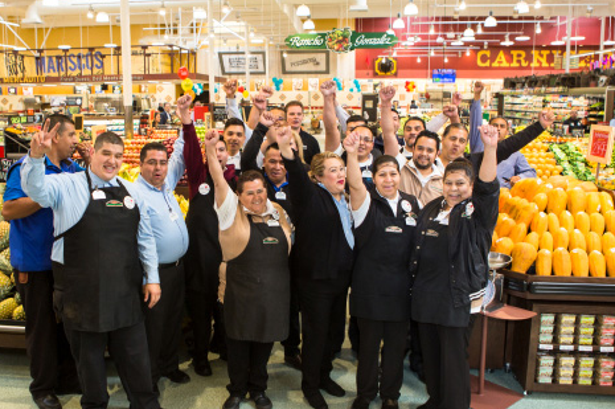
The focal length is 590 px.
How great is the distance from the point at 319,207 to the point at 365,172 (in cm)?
107

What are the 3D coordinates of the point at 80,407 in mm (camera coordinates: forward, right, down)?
(3681, -1414, 1256)

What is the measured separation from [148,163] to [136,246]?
510mm

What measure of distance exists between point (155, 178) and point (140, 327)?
0.87 metres

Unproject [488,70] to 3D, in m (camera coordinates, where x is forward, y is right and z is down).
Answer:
(32.91, 9.97, -7.37)

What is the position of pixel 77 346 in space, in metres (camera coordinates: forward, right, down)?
(3.31, -1.29, 0.79)

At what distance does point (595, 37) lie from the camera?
99.1 feet

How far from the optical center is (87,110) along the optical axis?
18986mm

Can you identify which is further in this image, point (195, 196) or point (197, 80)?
point (197, 80)

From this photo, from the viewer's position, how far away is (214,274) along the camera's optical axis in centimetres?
399

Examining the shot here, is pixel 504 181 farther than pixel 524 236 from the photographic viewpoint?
Yes

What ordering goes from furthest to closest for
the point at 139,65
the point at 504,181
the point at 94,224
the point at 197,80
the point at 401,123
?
the point at 139,65
the point at 401,123
the point at 197,80
the point at 504,181
the point at 94,224

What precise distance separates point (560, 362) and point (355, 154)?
197cm

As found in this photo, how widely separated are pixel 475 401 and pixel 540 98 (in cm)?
1433

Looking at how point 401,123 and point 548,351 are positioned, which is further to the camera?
point 401,123

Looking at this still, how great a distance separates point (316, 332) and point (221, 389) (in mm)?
850

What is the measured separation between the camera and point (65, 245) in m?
3.10

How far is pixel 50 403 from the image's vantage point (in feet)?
11.8

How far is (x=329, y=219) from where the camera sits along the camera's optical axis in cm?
343

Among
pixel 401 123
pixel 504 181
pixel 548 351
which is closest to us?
pixel 548 351

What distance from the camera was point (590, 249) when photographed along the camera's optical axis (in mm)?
4026

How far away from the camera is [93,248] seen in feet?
10.2

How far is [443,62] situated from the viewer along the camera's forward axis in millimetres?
32701
